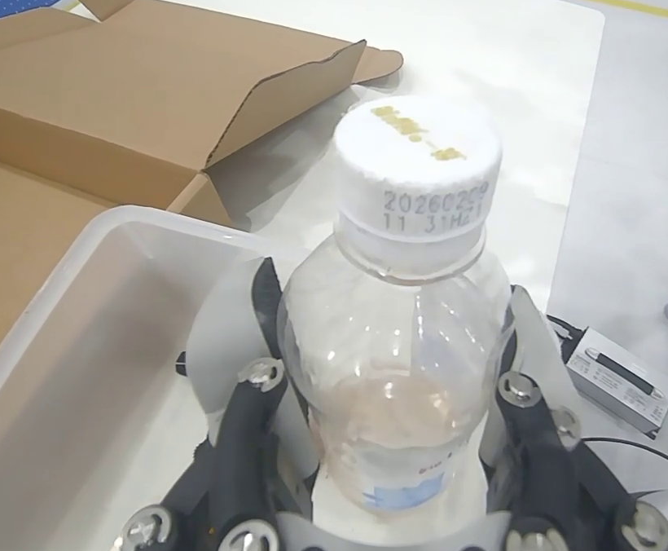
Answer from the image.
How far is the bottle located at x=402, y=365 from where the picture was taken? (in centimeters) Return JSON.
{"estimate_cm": 9.4}
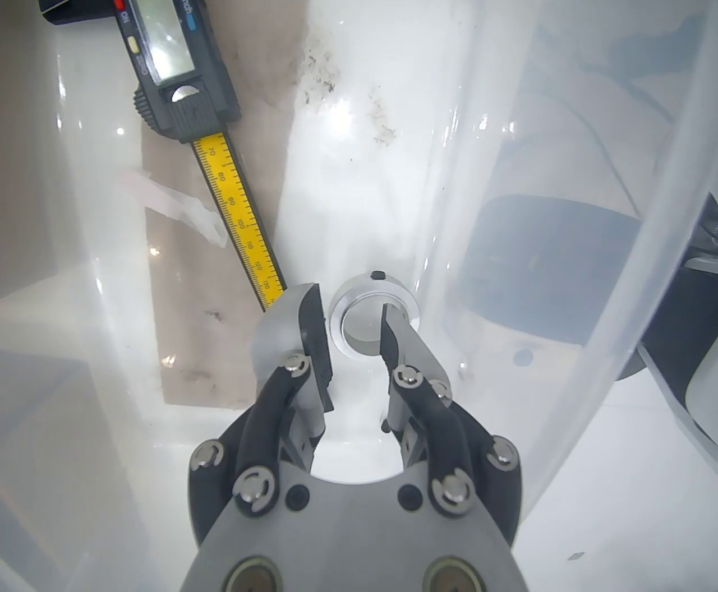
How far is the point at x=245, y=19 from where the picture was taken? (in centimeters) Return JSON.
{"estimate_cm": 9.6}
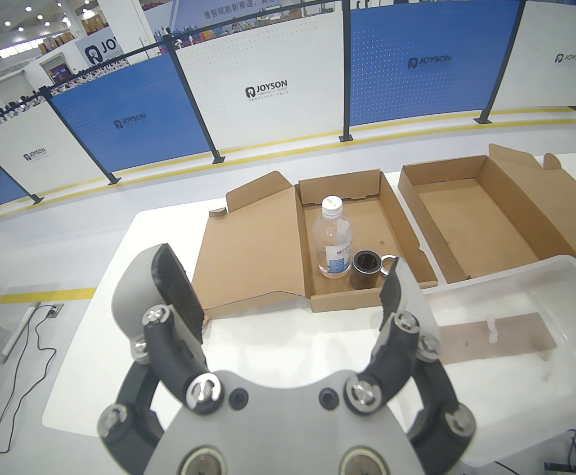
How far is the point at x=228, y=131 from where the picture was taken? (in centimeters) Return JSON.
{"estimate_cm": 235.1}
